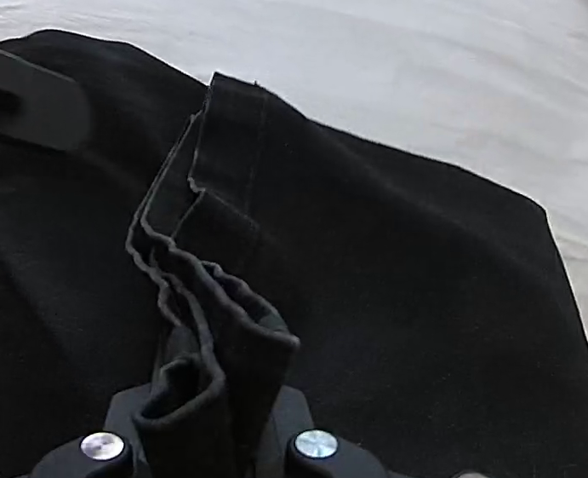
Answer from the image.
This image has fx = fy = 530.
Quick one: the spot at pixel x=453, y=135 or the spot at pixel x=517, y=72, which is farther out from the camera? The spot at pixel x=517, y=72 lies farther out.
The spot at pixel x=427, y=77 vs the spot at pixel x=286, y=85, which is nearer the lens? Closer: the spot at pixel x=286, y=85
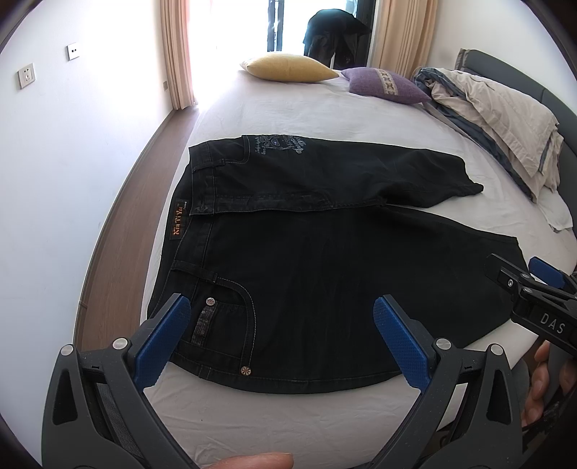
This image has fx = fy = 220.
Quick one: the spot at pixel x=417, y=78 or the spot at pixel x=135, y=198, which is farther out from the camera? The spot at pixel x=135, y=198 lies farther out.
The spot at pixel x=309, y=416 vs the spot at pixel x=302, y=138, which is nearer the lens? Closer: the spot at pixel x=309, y=416
